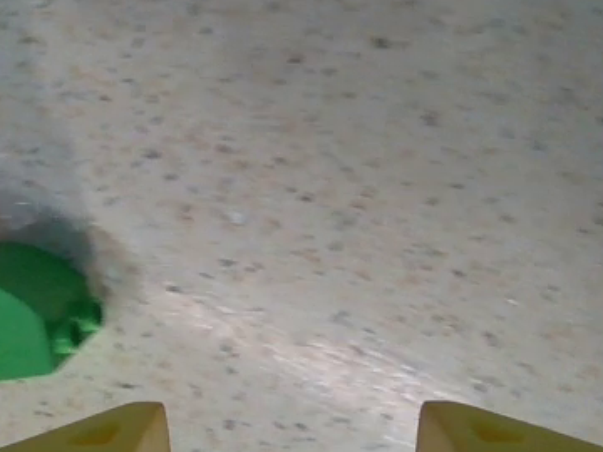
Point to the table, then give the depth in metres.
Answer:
(498, 35), 0.171 metres

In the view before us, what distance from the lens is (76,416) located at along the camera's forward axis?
0.205 m

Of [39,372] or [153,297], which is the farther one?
[153,297]

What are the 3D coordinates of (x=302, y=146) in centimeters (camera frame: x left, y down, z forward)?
(0.0, -2.2, 18.1)

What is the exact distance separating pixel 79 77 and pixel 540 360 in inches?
6.03

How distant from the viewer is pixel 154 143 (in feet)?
0.604

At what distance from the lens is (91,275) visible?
0.194 m

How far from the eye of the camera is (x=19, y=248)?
0.190 meters

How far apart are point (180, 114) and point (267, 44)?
31mm

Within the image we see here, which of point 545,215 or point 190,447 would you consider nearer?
point 545,215

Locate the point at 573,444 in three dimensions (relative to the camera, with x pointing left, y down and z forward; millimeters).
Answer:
(-31, 25, 77)

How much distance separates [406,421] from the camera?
7.74 inches

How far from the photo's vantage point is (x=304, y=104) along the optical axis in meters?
0.179

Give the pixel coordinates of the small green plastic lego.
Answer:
(9, 312)

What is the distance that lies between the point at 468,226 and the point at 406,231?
0.056ft

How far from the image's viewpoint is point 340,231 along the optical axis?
0.609ft

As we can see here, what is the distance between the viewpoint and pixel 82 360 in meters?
0.200

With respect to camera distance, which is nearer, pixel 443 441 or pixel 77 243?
pixel 443 441
